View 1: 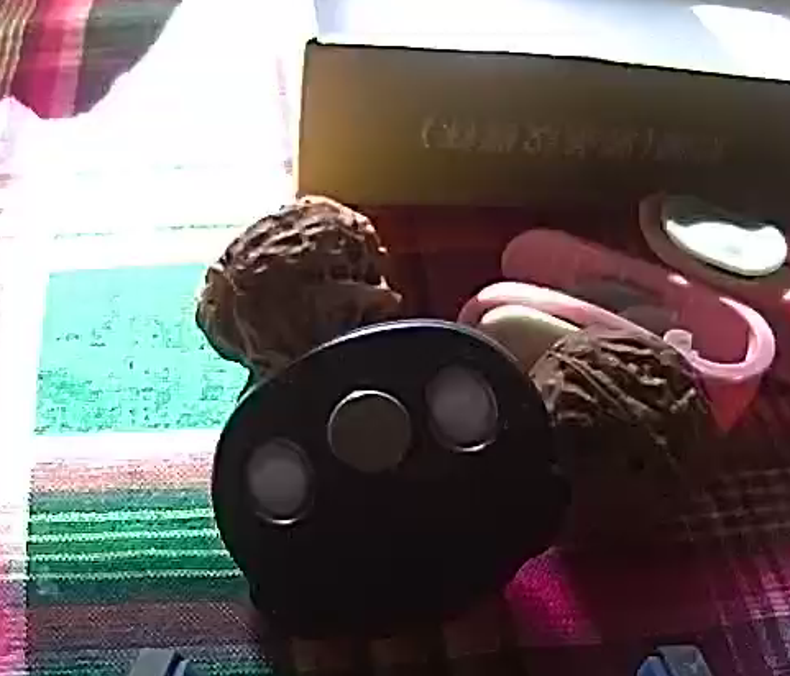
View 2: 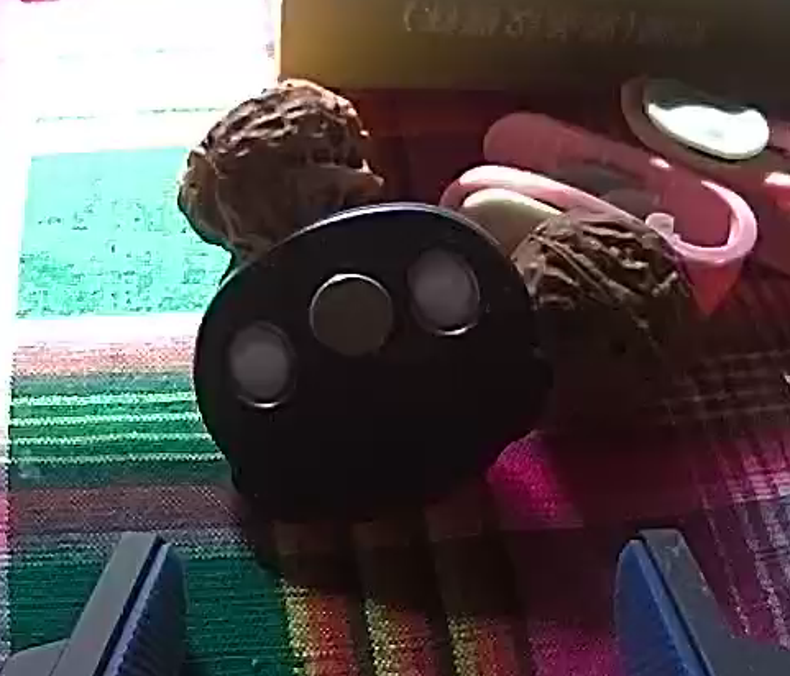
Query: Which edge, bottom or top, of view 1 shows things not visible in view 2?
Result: Top.
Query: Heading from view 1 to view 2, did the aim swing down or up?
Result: Down.
